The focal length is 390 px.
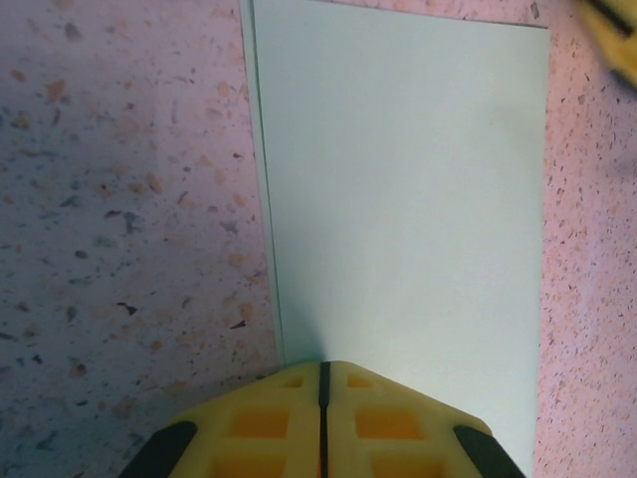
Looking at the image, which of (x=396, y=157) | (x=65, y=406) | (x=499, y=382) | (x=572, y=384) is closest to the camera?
(x=65, y=406)

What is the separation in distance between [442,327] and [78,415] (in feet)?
0.306

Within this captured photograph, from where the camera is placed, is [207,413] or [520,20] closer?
[207,413]

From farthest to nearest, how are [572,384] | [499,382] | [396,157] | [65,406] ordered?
[572,384] > [499,382] > [396,157] > [65,406]

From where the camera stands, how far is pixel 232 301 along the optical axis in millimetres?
78

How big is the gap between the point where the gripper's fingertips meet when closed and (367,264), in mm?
30

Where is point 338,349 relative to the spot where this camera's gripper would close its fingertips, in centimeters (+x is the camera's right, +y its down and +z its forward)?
(0.4, -0.7, 0.2)

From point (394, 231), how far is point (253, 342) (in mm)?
43

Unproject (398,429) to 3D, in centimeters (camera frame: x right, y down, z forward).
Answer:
(1.5, 3.5, 7.1)

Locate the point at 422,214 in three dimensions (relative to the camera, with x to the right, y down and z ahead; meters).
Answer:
(0.027, -0.006, 0.101)

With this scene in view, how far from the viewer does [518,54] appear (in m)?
0.109

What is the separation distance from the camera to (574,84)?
12.7cm

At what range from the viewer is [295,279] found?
8.4 centimetres

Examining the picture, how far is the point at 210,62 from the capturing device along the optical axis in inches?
2.61

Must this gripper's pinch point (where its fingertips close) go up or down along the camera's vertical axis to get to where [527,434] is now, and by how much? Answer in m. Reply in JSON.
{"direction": "down", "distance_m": 0.049}

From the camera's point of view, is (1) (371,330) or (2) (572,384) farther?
(2) (572,384)

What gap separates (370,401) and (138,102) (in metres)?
0.065

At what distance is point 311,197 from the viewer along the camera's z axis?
8.3cm

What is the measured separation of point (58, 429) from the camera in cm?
6.5

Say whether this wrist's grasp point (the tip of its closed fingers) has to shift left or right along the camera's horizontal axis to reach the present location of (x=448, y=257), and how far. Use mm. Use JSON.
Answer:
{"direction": "right", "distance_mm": 36}

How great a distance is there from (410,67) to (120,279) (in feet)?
0.250

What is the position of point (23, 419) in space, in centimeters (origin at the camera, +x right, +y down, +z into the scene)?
(-4.8, 2.9, 6.2)

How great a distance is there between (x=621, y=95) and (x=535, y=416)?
0.133 metres

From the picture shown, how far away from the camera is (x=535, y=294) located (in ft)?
0.464

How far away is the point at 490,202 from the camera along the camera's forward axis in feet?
0.381

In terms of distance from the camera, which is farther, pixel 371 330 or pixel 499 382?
pixel 499 382
